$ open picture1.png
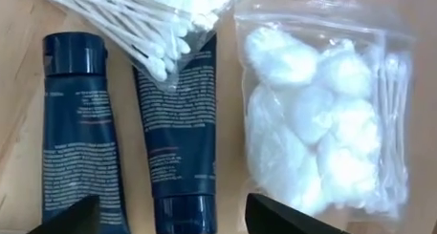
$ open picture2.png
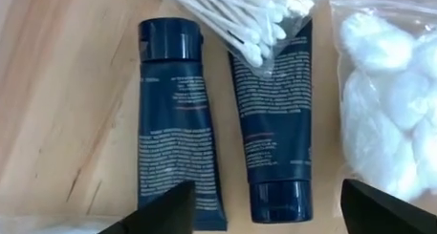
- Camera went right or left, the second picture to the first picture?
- right
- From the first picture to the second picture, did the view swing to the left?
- yes
